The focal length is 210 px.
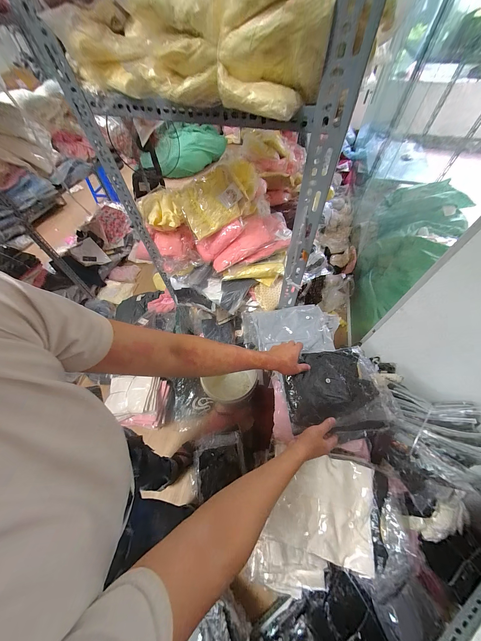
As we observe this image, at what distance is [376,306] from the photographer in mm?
1505

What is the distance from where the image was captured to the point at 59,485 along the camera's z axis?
203 millimetres

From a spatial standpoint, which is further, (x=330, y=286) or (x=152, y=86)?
(x=330, y=286)

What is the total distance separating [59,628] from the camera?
5.92 inches

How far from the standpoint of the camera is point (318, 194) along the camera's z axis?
1.501 feet

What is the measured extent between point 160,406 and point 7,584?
3.767 feet

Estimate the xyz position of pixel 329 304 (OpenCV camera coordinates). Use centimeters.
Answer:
(70.0, -12.8, 167.5)

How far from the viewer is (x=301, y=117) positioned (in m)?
0.36

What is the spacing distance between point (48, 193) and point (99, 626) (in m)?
1.81

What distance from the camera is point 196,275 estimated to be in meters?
0.88

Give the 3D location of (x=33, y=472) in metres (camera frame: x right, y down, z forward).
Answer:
(-0.181, 0.132, 0.184)

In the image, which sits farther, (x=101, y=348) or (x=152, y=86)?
(x=152, y=86)

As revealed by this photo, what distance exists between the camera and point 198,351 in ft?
1.39

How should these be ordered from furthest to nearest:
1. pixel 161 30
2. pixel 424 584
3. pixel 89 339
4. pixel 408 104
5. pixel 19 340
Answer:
1. pixel 408 104
2. pixel 424 584
3. pixel 161 30
4. pixel 89 339
5. pixel 19 340

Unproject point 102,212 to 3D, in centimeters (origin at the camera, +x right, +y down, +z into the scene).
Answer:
(-124.6, -97.3, 191.3)

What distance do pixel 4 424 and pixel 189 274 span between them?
0.77m

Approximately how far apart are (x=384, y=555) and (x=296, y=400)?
391mm

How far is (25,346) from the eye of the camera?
0.20 meters

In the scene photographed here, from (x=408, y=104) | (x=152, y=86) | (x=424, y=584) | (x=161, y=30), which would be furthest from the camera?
(x=408, y=104)

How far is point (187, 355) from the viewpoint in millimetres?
413

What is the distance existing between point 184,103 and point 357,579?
159.5 centimetres

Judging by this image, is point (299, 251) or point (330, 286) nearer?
point (299, 251)

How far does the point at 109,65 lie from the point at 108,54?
0.046ft
